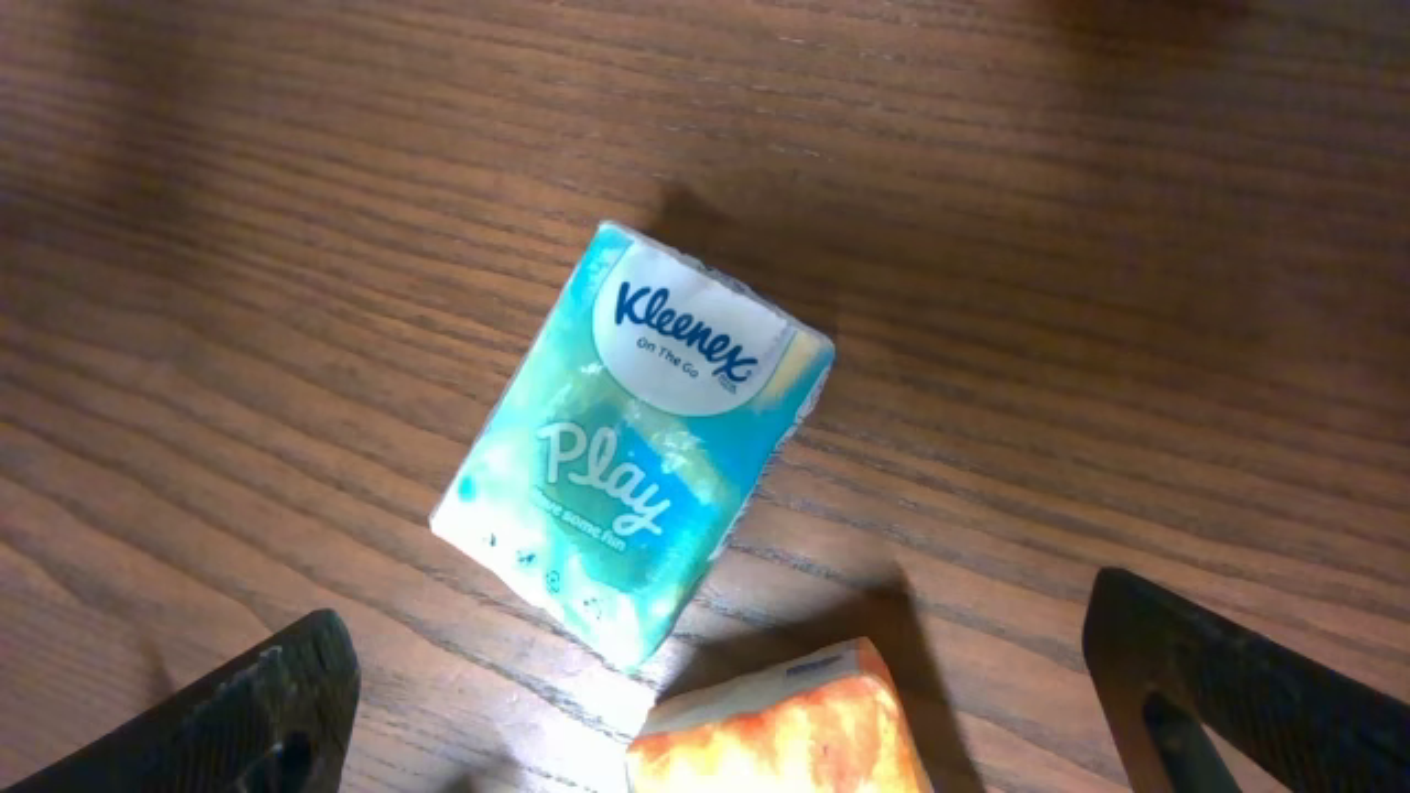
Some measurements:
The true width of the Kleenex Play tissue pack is 0.05 m.
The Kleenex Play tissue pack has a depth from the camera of 0.13 m.
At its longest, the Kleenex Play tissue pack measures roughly 0.07 m.
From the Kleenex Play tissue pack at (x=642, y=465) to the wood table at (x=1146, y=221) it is 0.11 m.
